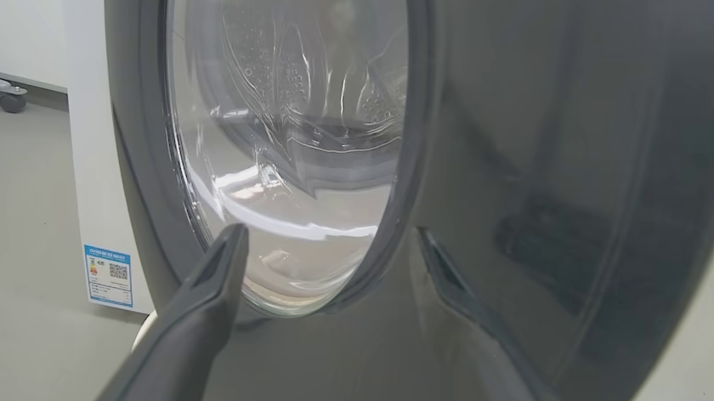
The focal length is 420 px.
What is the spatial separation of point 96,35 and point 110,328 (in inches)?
17.13

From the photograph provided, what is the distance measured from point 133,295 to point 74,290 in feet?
0.470

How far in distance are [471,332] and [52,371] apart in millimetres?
663

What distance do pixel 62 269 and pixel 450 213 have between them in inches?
30.41

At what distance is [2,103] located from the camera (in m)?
1.049

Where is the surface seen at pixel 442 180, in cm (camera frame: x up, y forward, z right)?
(0.6, 12.6, 2.5)

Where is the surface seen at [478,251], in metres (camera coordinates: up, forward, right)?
(-0.014, 0.123, 0.035)

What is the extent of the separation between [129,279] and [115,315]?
99 millimetres

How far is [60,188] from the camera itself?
2.797 feet

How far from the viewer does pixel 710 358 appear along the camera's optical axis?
973mm

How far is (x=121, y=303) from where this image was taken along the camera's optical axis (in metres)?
0.608

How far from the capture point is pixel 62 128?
105.0 centimetres

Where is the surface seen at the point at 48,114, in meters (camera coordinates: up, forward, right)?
(0.243, 1.099, -0.876)

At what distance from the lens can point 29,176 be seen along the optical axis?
33.59 inches

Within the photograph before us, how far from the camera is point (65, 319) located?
60.5 centimetres

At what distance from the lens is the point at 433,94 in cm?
12.0

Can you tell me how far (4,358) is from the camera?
1.744ft
